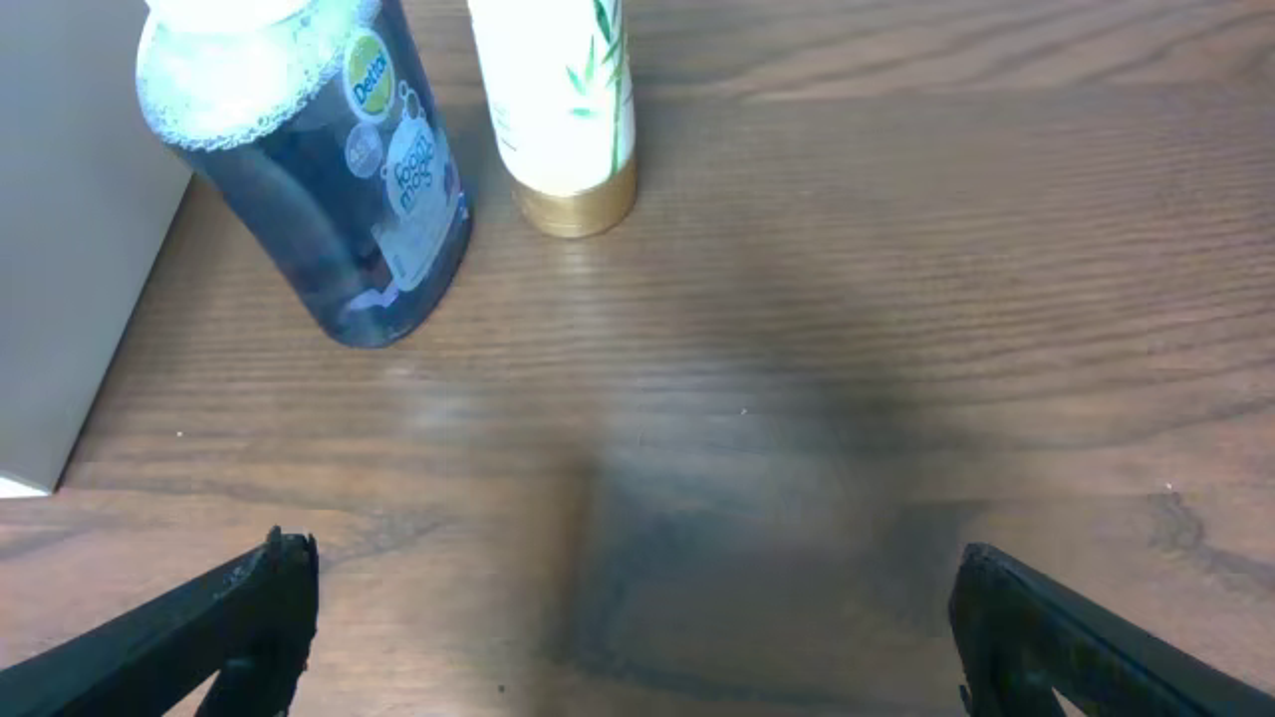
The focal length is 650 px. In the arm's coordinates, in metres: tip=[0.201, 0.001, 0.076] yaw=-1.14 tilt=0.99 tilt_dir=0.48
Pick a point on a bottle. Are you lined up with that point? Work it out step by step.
Bottle: at (285, 98)
Spot straight below the gripper: (654, 665)
Offset right in the image ≈ -0.083 m
Offset up in the image ≈ 0.110 m
Image right, in the arm's axes = (cos(yaw), sin(yaw)) = (cos(-1.14), sin(-1.14)) = (0.418, -0.909)
Image up, in the arm's axes = (-sin(yaw), cos(yaw)) = (0.909, 0.418)
Move = offset right * image right + offset up * image up = -0.083 * (0.418, -0.909) + 0.110 * (0.909, 0.418) = (0.065, 0.121) m
Goal = tip + move = (0.201, 0.001) + (0.065, 0.121) = (0.266, 0.122) m
Distance to move = sqrt(0.065^2 + 0.121^2) = 0.137 m
Lined up (within 0.02 m)? 0.137 >= 0.02, so no
